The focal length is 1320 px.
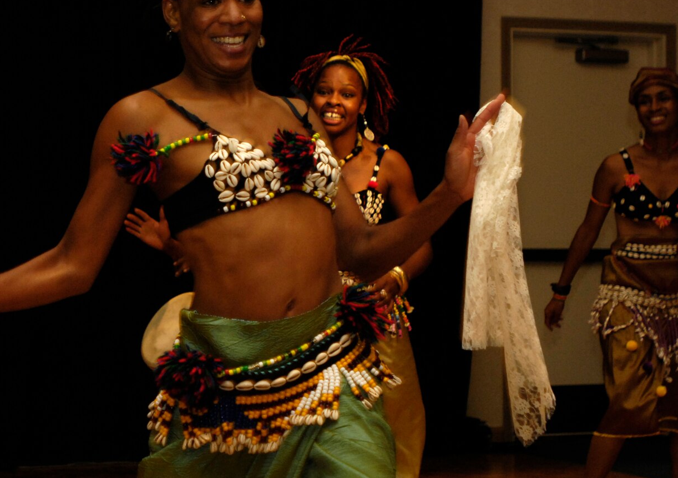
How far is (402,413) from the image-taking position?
164 inches

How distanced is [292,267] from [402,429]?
5.67ft

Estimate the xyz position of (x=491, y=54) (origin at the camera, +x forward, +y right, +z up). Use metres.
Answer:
(8.19, 0.94, 1.13)

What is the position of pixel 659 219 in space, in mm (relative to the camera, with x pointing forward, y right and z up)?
(5331, 1273, 79)

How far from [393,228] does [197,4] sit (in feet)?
1.96

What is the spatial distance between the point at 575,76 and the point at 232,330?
20.7ft

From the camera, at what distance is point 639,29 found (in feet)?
28.1

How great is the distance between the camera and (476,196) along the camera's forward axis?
3.34 meters

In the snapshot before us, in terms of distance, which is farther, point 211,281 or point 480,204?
point 480,204

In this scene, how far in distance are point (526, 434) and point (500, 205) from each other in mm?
1409

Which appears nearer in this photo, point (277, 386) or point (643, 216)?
point (277, 386)

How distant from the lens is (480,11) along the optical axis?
7.94 m

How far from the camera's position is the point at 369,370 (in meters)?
2.57

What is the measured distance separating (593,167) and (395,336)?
497 cm

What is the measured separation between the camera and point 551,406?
14.9 ft

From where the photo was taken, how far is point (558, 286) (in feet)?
18.1

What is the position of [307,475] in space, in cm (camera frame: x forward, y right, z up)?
(243, -6, -43)

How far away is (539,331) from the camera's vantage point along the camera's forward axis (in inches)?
327

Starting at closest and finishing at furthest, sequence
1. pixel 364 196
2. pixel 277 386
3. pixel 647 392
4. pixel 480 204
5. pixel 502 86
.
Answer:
pixel 277 386
pixel 480 204
pixel 364 196
pixel 647 392
pixel 502 86

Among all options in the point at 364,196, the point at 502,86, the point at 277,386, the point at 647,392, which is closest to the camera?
the point at 277,386

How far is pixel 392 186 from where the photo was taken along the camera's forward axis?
4417mm

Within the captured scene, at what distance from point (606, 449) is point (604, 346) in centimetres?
42

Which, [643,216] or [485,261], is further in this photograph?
[643,216]
